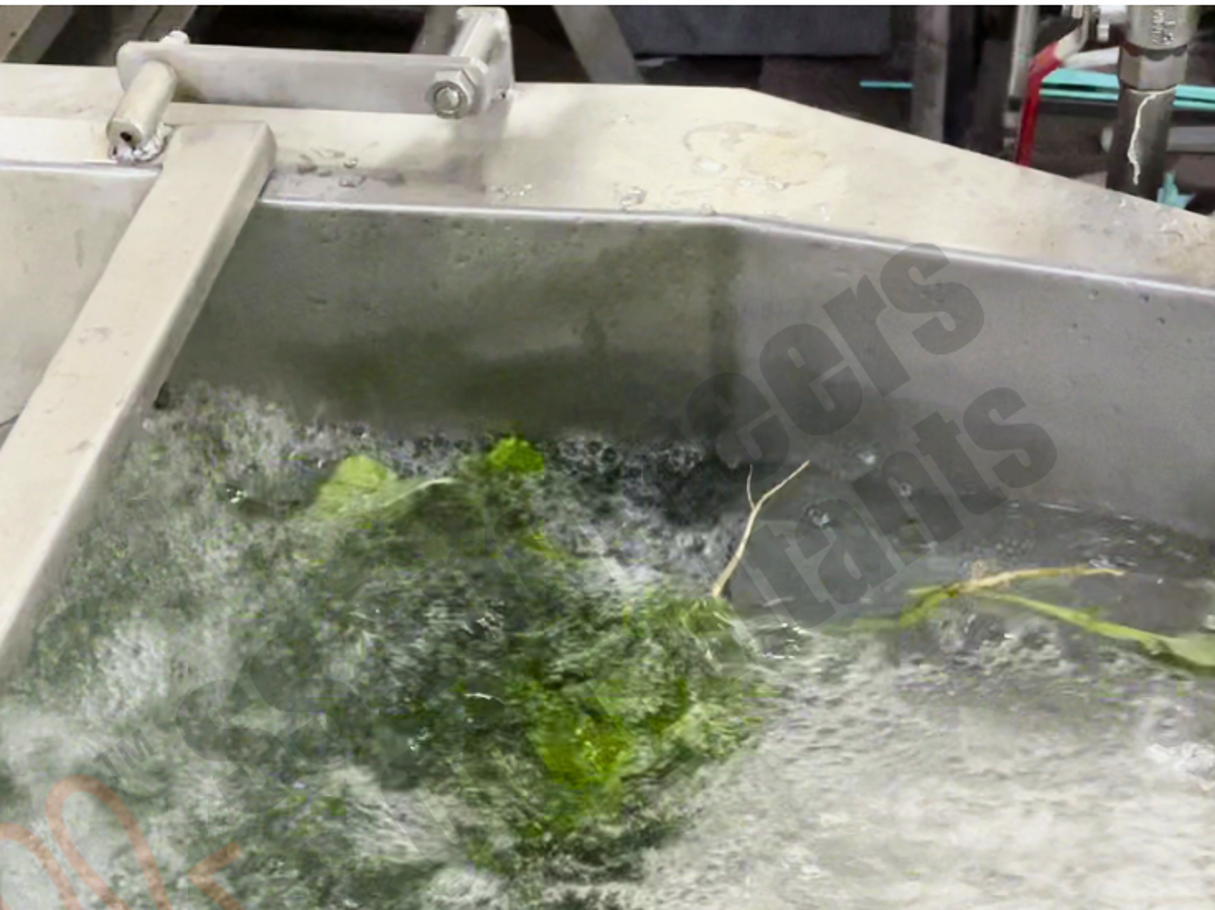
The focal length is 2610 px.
Q1. How far off is the plant stem near (x=750, y=525) from whoever took this picture, in cm?
A1. 116.7 centimetres

Q2. The spot at (x=23, y=488) or the spot at (x=581, y=544): which one is nearer the camera?
A2. the spot at (x=23, y=488)

Q3. Quick one: depth of the spot at (x=830, y=719), in cm?
A3. 110.8 centimetres

Q4. Estimate how far from the lens the spot at (x=528, y=322) is. Give it in cm.
A4. 115.7 centimetres

Q5. What is the Euclidean distance between the plant stem near (x=750, y=525) and the spot at (x=830, y=719), in cm?
A5. 10.8 centimetres

